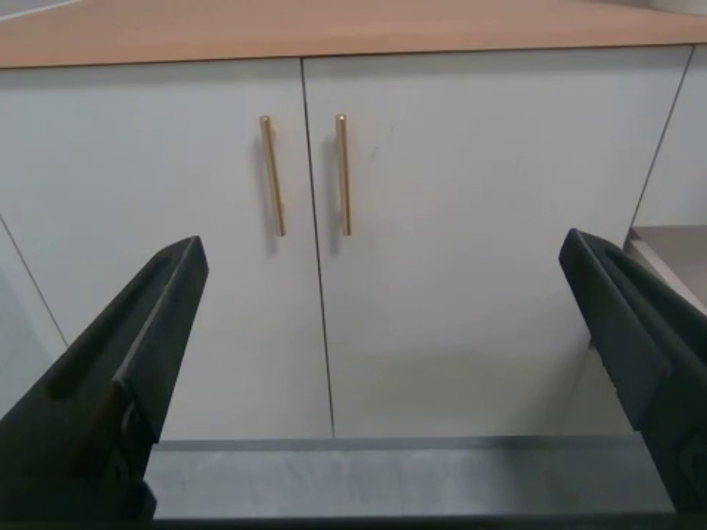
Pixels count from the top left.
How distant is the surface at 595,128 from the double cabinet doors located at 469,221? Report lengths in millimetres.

161 mm.

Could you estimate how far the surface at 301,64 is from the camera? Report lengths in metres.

0.46 m.

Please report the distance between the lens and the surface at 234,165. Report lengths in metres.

0.52 m.

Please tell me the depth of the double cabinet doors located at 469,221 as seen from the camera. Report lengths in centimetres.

57 cm.

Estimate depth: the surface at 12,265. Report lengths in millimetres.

601 mm.

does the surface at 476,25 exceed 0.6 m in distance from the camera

No.

